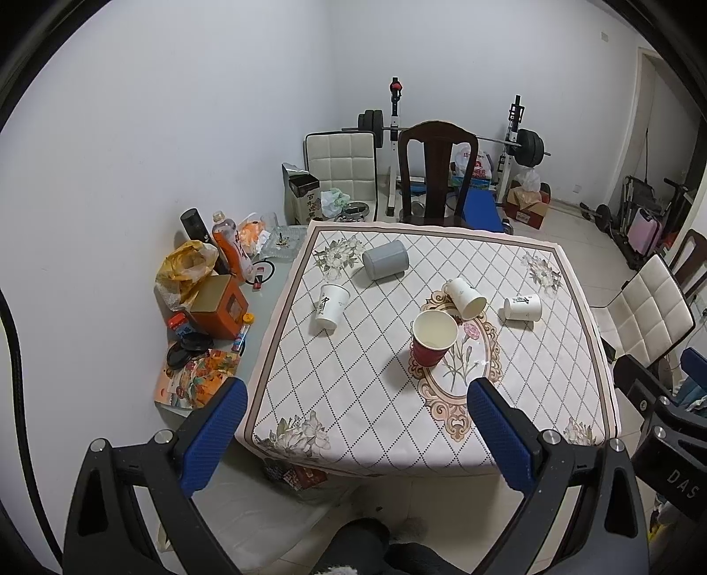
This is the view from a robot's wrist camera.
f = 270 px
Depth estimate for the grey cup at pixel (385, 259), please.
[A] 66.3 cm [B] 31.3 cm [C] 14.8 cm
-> A
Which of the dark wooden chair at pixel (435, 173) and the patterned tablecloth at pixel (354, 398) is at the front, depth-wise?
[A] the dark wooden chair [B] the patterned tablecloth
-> B
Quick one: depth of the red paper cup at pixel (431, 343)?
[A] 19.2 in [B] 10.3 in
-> A
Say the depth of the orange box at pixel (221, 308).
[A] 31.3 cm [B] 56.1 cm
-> B
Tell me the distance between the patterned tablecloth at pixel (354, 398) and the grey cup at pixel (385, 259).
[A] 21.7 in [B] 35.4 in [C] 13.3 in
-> C
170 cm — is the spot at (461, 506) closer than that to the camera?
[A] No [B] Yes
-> B
